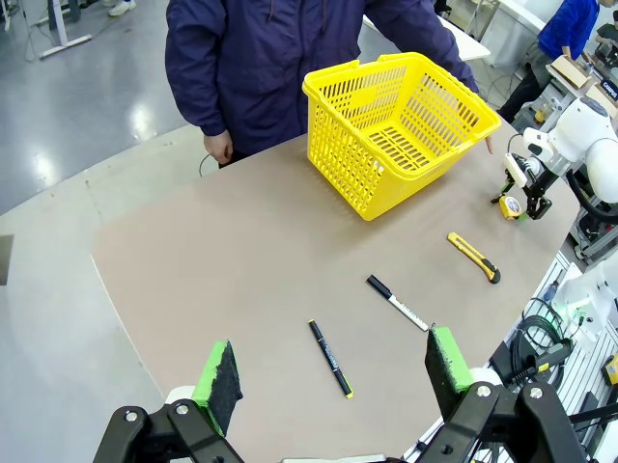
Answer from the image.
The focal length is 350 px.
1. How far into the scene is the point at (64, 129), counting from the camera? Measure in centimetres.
About 168 cm from the camera.
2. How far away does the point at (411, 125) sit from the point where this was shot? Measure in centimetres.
It's 79 cm away.
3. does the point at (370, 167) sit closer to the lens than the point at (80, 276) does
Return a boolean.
True
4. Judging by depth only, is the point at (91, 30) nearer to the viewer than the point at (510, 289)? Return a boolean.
False
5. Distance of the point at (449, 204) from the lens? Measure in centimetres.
It's roughly 73 cm from the lens.
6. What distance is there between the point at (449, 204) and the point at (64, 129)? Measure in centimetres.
Approximately 218 cm.
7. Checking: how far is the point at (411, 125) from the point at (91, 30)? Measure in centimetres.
313 cm or so.
